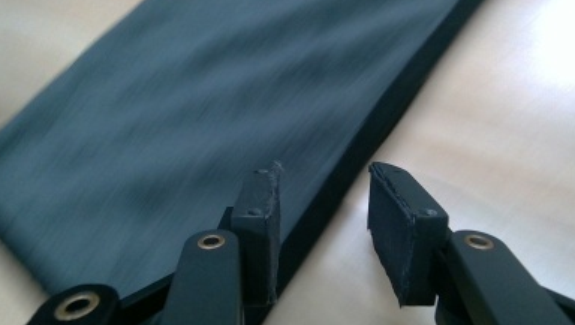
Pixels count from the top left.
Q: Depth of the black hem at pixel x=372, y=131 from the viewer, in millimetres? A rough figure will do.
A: 136mm
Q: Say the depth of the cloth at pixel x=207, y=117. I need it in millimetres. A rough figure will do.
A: 178mm
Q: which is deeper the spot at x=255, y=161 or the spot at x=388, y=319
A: the spot at x=255, y=161
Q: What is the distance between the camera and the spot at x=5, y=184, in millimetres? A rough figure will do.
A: 194mm
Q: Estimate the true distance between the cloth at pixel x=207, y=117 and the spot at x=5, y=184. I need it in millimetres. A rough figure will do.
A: 128mm
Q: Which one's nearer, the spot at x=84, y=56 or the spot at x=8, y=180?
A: the spot at x=8, y=180
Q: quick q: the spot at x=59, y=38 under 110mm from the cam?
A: no
